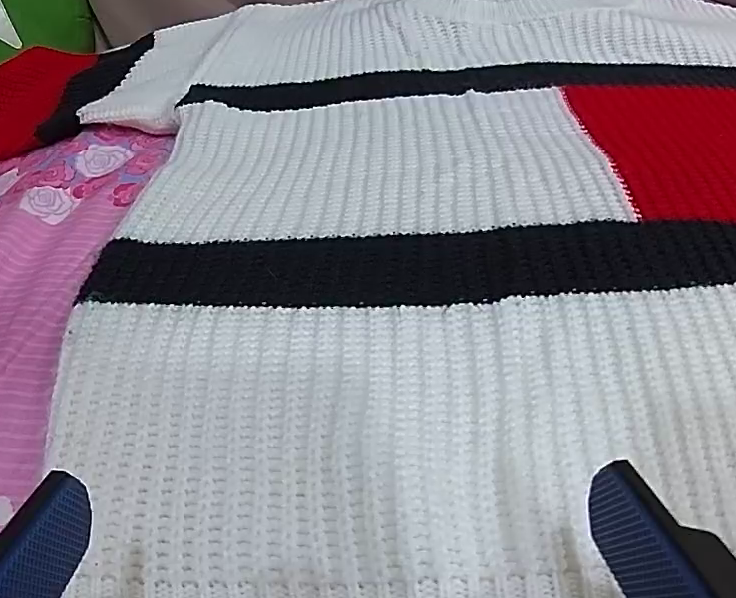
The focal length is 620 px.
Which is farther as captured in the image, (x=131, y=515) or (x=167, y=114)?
(x=167, y=114)

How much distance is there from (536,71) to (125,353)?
29.7 cm

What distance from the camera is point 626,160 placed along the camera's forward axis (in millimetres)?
266

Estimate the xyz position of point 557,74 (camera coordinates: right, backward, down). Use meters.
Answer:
(0.120, -0.355, -0.140)

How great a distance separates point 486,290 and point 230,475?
10.3cm

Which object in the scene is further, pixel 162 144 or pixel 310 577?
pixel 162 144

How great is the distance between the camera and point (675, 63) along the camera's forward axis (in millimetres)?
362

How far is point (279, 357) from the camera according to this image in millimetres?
191

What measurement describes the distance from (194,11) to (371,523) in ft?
2.036

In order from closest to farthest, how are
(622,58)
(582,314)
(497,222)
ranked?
(582,314)
(497,222)
(622,58)

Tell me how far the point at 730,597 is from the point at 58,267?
0.265 m

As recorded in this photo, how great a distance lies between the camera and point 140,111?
0.354 m

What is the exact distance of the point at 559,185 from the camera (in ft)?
0.836

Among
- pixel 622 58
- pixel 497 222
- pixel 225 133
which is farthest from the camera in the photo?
pixel 622 58

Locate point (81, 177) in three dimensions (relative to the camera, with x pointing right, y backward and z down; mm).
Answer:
(-161, -317, -69)

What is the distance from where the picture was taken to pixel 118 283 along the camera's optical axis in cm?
22.4

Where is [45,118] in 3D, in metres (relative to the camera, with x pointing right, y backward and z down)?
(-0.226, -0.379, -0.128)

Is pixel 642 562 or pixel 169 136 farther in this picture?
pixel 169 136

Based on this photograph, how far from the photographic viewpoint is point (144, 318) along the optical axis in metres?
0.209

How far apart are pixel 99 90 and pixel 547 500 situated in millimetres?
394

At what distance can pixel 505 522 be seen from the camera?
0.140m

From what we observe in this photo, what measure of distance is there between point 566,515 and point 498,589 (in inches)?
1.02

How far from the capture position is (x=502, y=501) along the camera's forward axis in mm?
144
